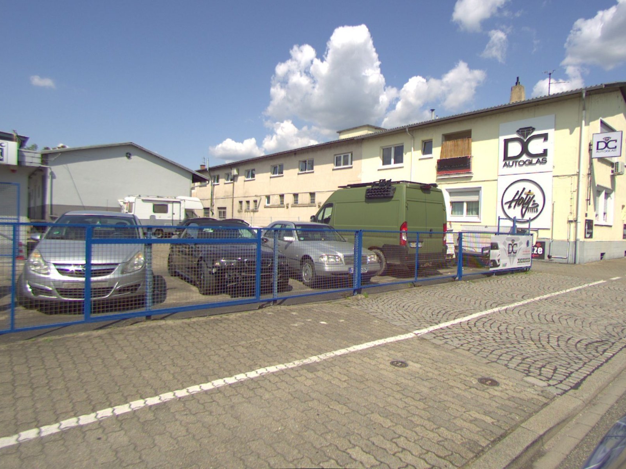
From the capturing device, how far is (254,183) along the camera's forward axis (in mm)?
37343

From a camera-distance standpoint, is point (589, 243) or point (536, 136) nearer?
point (589, 243)

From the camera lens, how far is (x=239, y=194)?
39557 millimetres

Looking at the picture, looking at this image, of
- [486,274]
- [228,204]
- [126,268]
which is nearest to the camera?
[126,268]

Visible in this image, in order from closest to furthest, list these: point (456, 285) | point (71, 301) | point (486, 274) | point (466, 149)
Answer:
point (71, 301) < point (456, 285) < point (486, 274) < point (466, 149)

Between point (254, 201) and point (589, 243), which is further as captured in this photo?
point (254, 201)

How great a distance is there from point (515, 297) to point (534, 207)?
12.1 m

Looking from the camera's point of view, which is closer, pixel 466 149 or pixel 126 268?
pixel 126 268

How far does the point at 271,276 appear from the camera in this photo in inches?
295

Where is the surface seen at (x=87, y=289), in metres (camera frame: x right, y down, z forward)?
(-3.19, 0.74, 5.53)

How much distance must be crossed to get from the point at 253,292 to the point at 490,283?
6.11 metres

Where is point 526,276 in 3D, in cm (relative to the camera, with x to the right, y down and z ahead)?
(634, 120, 1151)

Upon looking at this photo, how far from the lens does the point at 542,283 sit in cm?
1008

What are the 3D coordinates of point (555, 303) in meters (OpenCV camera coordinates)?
(4.75, 1.30, 7.58)

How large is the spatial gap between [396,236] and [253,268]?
5.25 metres

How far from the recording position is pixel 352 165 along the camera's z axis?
27285mm

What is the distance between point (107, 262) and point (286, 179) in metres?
28.2

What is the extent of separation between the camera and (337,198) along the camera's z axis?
1217 centimetres

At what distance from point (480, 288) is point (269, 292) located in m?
4.86

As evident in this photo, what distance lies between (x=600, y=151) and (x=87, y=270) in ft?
62.9

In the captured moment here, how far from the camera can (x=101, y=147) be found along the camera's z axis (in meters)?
30.3

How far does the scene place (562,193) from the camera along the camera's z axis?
1725 centimetres

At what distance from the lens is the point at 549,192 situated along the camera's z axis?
17.6 metres
